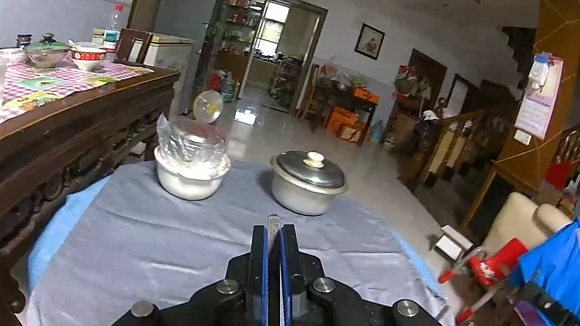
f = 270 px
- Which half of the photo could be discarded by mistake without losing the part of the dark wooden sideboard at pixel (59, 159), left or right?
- right
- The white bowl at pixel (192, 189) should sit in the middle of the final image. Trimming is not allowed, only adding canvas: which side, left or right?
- left
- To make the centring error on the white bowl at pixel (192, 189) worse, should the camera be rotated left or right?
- right
